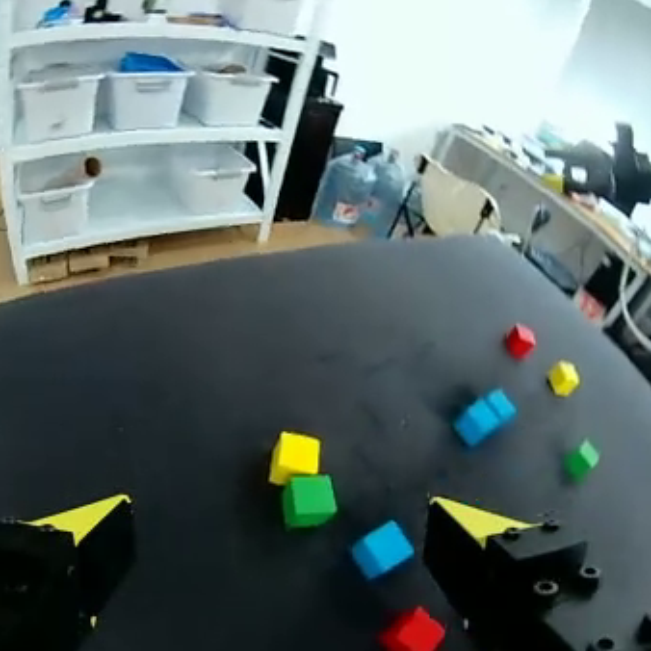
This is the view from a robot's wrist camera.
Sorting the red cube at <416, 634> and the yellow cube at <295, 453> by pixel x in ascending order, which comes first, the red cube at <416, 634> or the yellow cube at <295, 453>? -> the yellow cube
If the photo is cropped starting at the lower edge, would the yellow cube at <295, 453> be removed before the red cube at <416, 634>? -> no
Does moving the green cube at <309, 505> a short way to the left in the image take it farther from the red cube at <416, 634>? -> yes
